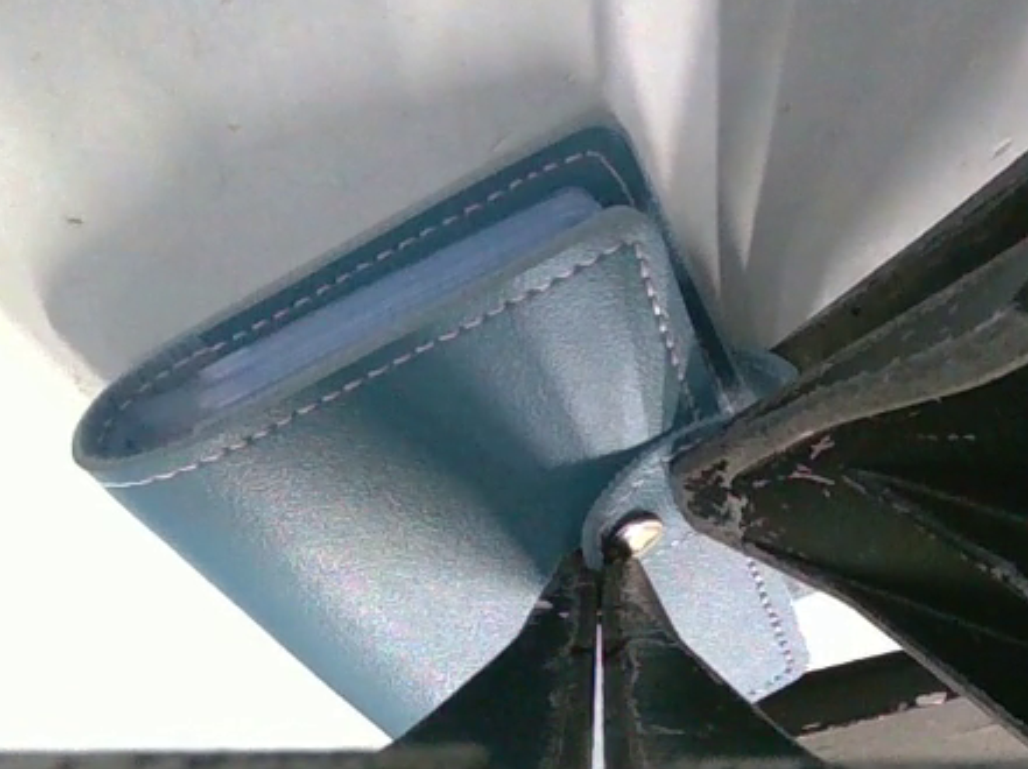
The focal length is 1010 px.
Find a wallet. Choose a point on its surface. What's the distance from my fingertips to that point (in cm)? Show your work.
Where the fingertips would meet: pixel (602, 587), depth ≈ 14.9 cm
Wallet: pixel (369, 443), depth ≈ 12.5 cm
Forward = object depth - fingertip depth = 12.5 - 14.9 = -2.4 cm
Right of the fingertips ≈ -2.9 cm
Down from the fingertips ≈ -2.1 cm
Straight-line distance = √(forward² + right² + down²) = √((-2.4)² + (-2.9)² + (-2.1)²) = 4.3 cm
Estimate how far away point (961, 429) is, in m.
0.105
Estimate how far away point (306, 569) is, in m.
0.135
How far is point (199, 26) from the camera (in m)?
0.104
